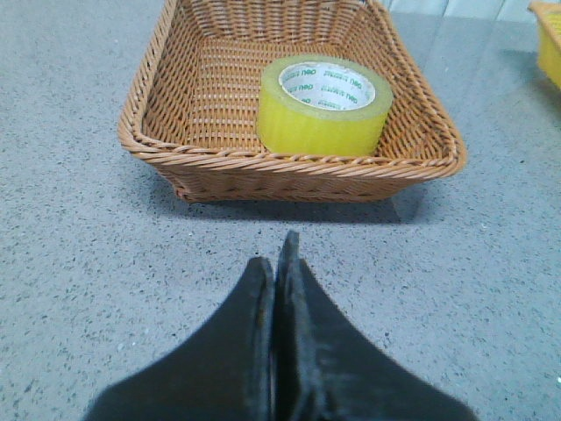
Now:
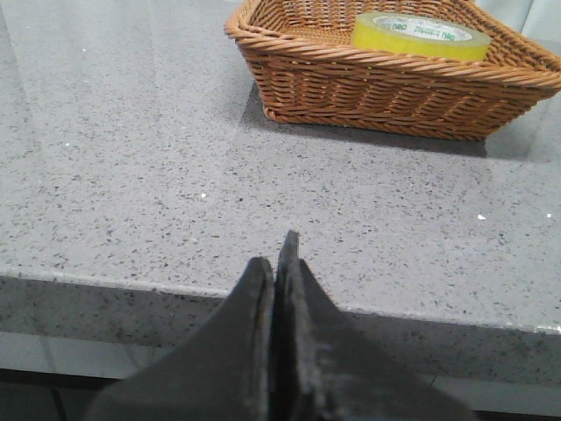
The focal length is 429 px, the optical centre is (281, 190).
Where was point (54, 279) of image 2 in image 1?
out of view
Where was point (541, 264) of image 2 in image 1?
[418, 368]
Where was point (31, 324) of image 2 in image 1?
out of view
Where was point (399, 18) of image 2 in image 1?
[307, 66]
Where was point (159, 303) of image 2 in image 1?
out of view
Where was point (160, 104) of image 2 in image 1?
[63, 191]
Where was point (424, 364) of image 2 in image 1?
out of view
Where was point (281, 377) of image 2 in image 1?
on the gripper
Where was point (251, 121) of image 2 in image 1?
[160, 204]
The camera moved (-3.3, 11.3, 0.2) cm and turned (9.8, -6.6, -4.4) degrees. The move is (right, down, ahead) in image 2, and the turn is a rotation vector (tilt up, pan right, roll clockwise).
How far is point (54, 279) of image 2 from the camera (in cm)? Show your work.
In image 1: out of view, so can't triangulate
Estimated depth ~ 17.9 cm
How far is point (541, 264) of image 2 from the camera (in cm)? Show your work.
In image 1: (418, 368)
Lens distortion: small
Corrected for the turn = (418, 368) rotated by (-9.8, 6.6, 4.4) degrees = (472, 487)
Parallax in y = 487 - 264 = 223 px
Pixels from centre = 487 - 190 = 297 px
Depth = (focal length * move down - pixels from centre * move ahead) / parallax = (429 * 11.3 - 297 * 0.2) / 223 = (4847.7 - 59.4) / 223 = 4788.3 / 223 = 21.5 cm
